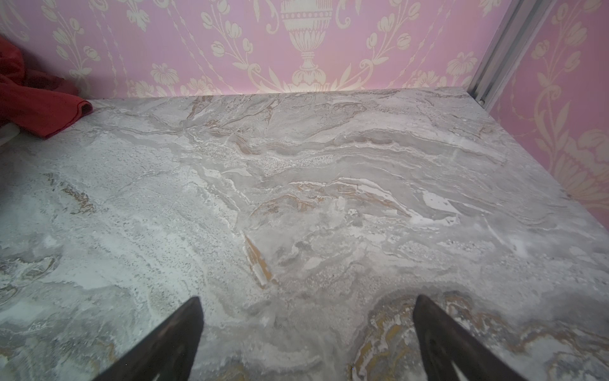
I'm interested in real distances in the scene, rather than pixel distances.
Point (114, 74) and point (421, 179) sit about 22.2 inches from each other.
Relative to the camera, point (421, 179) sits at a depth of 9.5 inches.
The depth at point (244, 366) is 5.6 inches.
